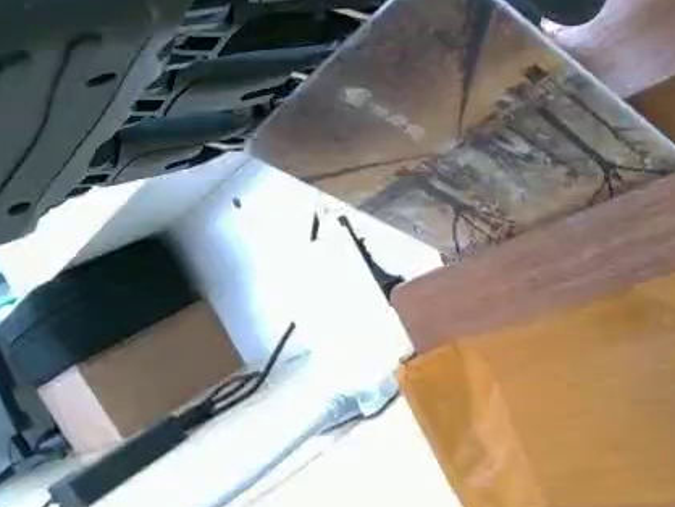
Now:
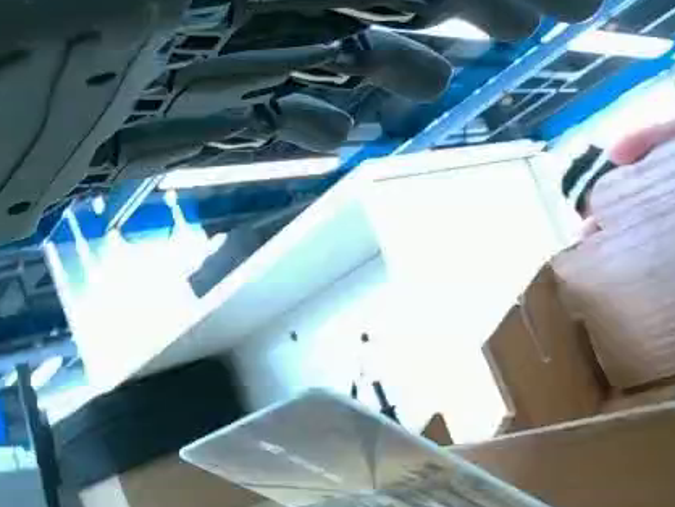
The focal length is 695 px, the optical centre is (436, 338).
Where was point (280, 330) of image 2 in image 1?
[221, 198]
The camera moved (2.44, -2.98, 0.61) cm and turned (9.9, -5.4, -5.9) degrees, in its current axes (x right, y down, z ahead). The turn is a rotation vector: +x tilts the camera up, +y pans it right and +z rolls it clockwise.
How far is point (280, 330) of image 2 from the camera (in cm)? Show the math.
Match in image 1: (221, 198)
Lens distortion: small
Corrected for the turn = (221, 198) rotated by (-9.9, 5.4, 5.9) degrees = (303, 305)
Shift in y = 305 - 330 = -25 px
Pixels from centre = 305 - 338 = -33 px
Depth = (focal length * move down - pixels from centre * move ahead) / shift = (695 * (-2.98) - (-33) * 0.61) / (-25) = (-2071.1 - (-20.13)) / (-25) = -2050.97 / (-25) = 82.0 cm
